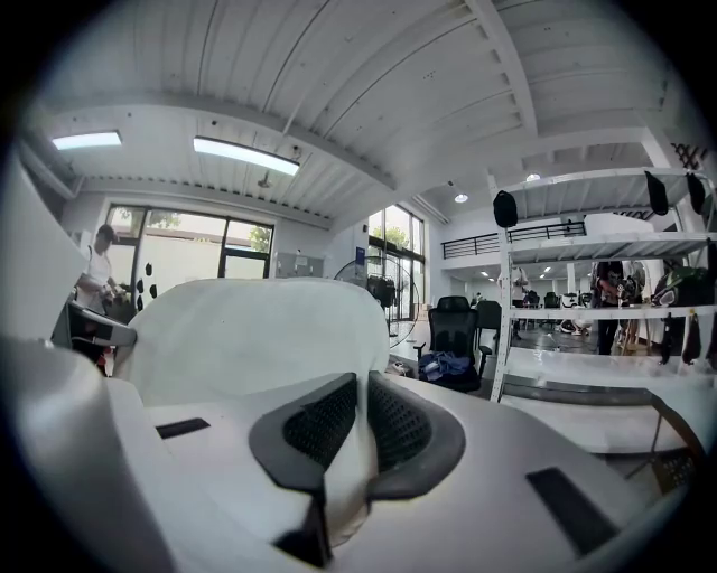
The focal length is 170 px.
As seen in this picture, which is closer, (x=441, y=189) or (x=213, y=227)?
(x=213, y=227)

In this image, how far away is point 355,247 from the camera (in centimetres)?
536.3

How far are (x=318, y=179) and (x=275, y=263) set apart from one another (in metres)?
1.934

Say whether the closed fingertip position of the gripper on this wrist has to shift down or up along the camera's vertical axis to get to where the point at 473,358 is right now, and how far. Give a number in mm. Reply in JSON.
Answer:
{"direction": "down", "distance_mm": 826}

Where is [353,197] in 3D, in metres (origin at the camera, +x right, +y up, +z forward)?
(-0.249, 1.936, 3.500)

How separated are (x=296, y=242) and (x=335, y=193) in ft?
5.326

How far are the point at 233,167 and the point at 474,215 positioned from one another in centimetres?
992.1

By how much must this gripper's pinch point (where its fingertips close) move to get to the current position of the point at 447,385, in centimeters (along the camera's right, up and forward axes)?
(78.3, -89.4, 125.0)

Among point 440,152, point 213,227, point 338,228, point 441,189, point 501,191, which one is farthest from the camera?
point 441,189

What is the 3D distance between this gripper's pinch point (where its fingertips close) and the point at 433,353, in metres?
2.088

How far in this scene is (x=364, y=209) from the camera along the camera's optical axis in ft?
11.850

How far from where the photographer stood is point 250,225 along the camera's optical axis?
3.539m

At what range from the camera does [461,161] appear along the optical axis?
2052 mm

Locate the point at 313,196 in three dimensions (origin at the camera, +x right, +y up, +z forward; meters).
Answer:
(-1.135, 1.950, 3.395)

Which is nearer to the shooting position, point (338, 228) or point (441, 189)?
point (338, 228)

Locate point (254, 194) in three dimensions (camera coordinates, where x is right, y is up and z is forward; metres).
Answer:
(-2.383, 1.970, 3.036)

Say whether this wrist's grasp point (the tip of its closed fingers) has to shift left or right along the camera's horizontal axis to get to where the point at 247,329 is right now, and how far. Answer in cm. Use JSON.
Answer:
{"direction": "left", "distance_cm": 20.5}

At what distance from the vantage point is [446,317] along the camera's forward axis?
79.90 inches

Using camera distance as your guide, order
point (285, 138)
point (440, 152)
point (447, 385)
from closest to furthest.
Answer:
point (447, 385) → point (285, 138) → point (440, 152)

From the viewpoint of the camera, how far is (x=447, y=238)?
8993mm

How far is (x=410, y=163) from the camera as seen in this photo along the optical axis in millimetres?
2420

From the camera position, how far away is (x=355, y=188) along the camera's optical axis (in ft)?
10.339

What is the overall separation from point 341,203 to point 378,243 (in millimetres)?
3012

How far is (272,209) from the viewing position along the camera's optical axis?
347.6 cm

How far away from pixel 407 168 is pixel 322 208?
7.492 feet

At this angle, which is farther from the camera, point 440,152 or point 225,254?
point 225,254

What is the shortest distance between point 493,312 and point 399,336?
2456mm
